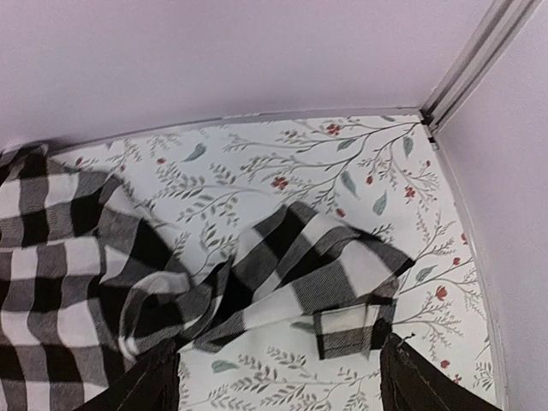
- the cloth at [96, 290] forward offset from the fingertips along the approach axis (centimeters): 9.6
- gripper lateral delta to the cloth at [96, 290] (centimeters; positive means right): -15.4
